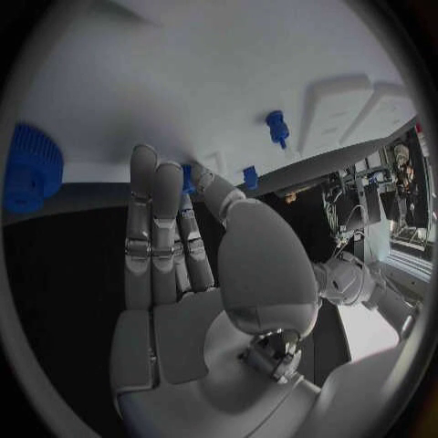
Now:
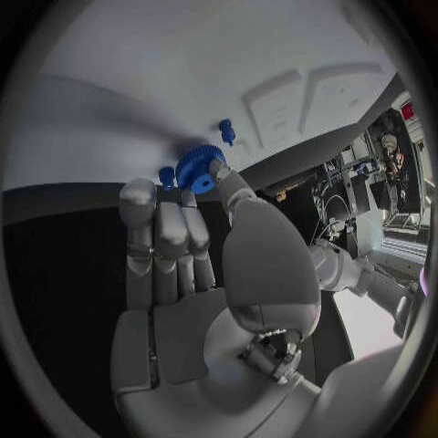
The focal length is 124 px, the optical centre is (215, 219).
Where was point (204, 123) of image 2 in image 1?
[250, 113]
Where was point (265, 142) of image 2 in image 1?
[306, 146]
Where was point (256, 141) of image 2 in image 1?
[296, 145]
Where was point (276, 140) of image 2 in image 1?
[317, 146]
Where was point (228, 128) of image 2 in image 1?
[280, 123]
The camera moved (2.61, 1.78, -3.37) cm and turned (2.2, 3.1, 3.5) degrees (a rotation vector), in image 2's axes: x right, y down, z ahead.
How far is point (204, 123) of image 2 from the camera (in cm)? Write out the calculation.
In image 1: (250, 113)
Lens distortion: too large to triangulate
Depth by eye ≈ 10.3 cm
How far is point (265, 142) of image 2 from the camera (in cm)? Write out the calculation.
In image 1: (306, 146)
Lens distortion: too large to triangulate
Depth by eye ≈ 15.7 cm
